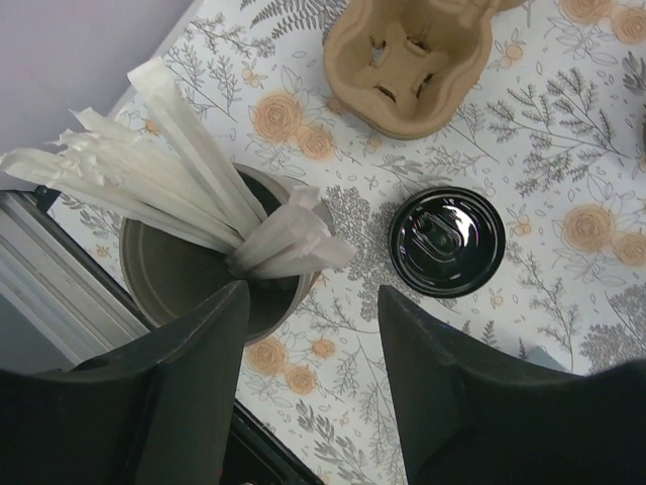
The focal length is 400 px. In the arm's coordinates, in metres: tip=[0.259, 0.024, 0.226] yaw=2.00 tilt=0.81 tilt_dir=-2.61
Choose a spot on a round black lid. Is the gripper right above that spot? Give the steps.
Round black lid: at (447, 231)
Going straight down, the gripper lands at: (338, 250)
Gap right in the picture ≈ 0.091 m
Gap up in the picture ≈ 0.018 m
Picture right, in the arm's axes = (cos(yaw), sin(yaw)) = (cos(2.00), sin(2.00)) = (-0.416, 0.909)
Picture up, in the arm's axes = (-sin(yaw), cos(yaw)) = (-0.909, -0.416)
Move = gap right × picture right + gap up × picture up = 0.091 × (-0.416, 0.909) + 0.018 × (-0.909, -0.416) = (-0.054, 0.075) m
New position = tip + move = (0.259, 0.024) + (-0.054, 0.075) = (0.205, 0.099) m
Length of the move = √((-0.054)² + 0.075²) = 0.092 m
Lined up (within 0.02 m)? 0.092 ≥ 0.02, so no
